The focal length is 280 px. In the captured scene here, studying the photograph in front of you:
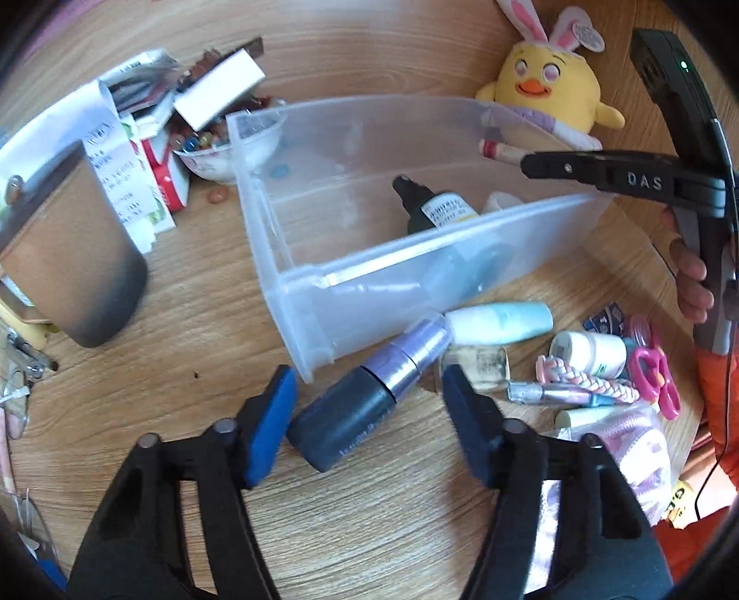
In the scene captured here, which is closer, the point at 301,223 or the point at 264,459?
the point at 264,459

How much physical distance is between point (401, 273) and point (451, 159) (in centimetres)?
22.7

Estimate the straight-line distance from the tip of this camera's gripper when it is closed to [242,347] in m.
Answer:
0.069

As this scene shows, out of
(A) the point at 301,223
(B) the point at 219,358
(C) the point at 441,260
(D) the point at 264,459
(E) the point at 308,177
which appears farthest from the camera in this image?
(E) the point at 308,177

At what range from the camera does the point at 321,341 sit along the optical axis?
110mm

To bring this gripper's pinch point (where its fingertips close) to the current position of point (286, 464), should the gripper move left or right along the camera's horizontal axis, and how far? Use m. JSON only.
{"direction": "left", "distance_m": 0.037}

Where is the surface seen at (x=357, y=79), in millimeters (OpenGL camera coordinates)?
(-13, 250, -254)

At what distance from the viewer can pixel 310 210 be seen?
0.668 ft

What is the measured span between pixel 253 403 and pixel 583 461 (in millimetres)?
105

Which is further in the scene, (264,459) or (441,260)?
(441,260)

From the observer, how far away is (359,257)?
79 mm

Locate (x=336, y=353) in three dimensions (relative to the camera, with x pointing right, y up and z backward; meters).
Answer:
(-0.016, -0.026, -0.133)

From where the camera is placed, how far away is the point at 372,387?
0.351 feet

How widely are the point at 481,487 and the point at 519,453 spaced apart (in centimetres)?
6.7

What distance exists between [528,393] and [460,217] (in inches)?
3.88

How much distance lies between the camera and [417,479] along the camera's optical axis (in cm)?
10.8

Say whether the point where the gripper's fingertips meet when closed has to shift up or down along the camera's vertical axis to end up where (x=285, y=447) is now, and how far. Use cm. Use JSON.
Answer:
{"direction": "down", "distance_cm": 3.4}

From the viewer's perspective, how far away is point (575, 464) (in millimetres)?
56

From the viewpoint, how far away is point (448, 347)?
0.136 m

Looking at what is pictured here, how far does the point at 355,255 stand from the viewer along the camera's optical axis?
7.9 centimetres

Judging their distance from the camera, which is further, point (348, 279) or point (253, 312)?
point (253, 312)

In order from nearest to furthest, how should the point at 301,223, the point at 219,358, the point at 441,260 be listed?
the point at 441,260, the point at 219,358, the point at 301,223

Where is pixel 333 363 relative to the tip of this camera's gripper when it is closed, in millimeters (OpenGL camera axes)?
(-18, 3, -8)

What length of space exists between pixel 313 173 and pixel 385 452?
0.206 m

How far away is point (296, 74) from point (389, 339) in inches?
11.11

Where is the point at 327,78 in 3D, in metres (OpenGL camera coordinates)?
(-0.046, 0.241, -0.239)

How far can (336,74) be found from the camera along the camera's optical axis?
0.784 ft
